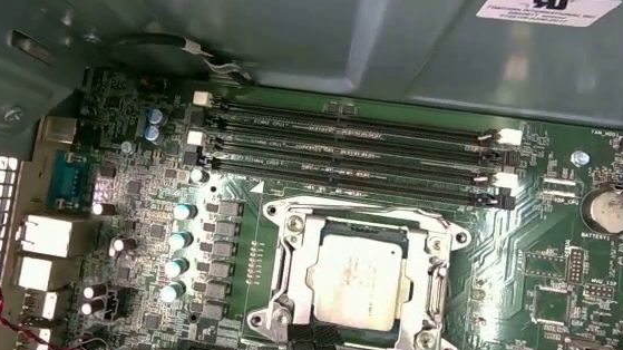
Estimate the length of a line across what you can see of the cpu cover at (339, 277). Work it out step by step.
Real size ≈ 8.2 cm
Edge pixels: (274, 270), (446, 290)
Size in pixels = √((446 - 274)² + (290 - 270)²) = 173 px
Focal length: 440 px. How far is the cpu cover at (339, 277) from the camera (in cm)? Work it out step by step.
Distance = focal length × real size / size in pixels = 440 × 8.2 / 173 = 20.9 cm
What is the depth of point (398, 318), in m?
0.21
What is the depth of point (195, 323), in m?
0.22
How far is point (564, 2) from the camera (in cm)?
11.1
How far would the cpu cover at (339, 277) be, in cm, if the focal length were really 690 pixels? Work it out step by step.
Distance = focal length × real size / size in pixels = 690 × 8.2 / 173 = 32.7 cm
